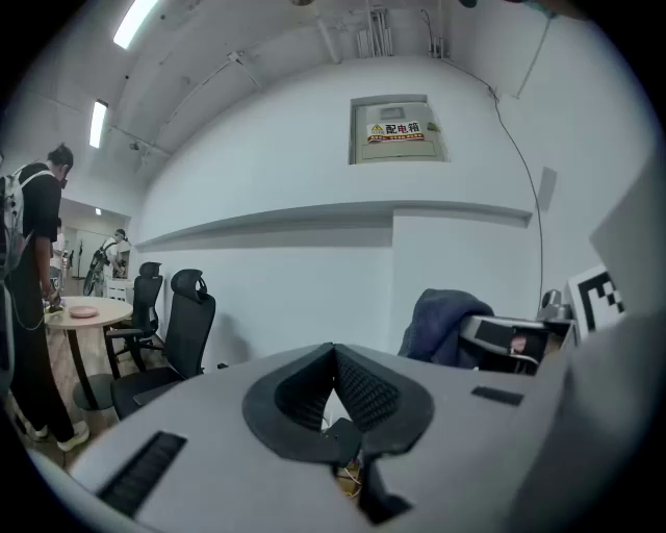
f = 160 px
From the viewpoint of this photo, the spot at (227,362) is 100 cm away.
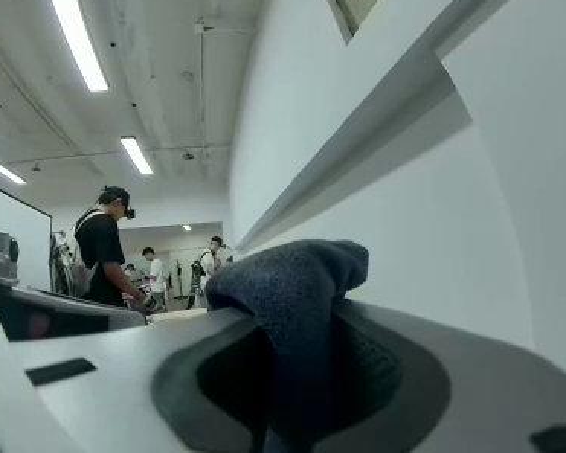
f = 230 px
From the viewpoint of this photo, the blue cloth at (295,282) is 9 cm away.
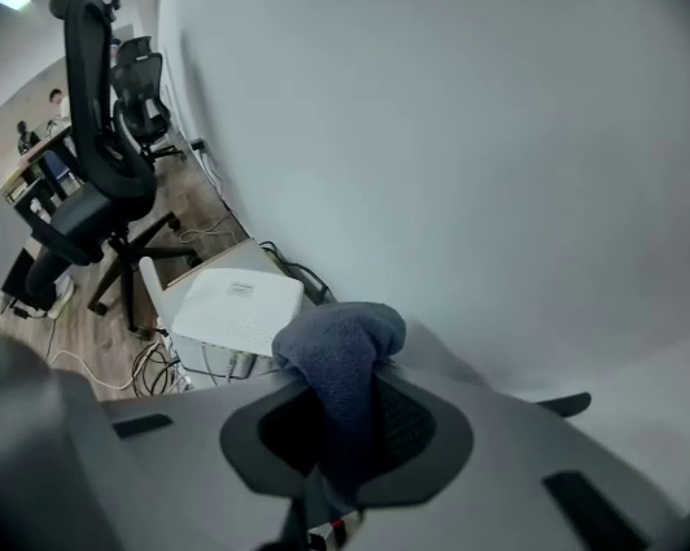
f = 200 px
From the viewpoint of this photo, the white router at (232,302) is 26 cm away.
